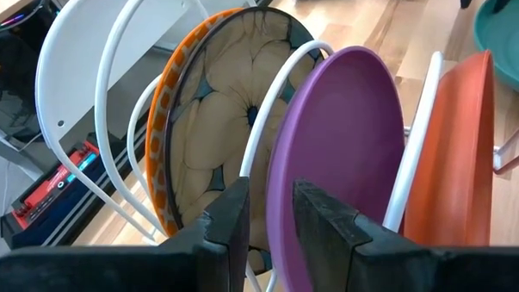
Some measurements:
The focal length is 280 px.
If this photo were printed on thin paper and viewed from the back against a light, which side would the purple plate at [340, 145] be on, right or left?
Answer:
left
Is it false that the teal plate at [495, 26] sits right of the photo's centre?
Answer:
no
